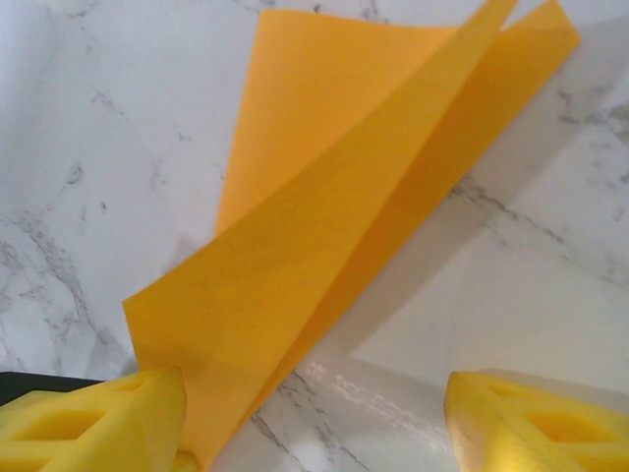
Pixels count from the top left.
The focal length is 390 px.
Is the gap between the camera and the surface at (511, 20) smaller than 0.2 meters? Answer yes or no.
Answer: yes
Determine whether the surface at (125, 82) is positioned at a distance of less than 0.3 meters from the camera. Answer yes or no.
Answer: yes
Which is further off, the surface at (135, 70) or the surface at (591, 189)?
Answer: the surface at (135, 70)
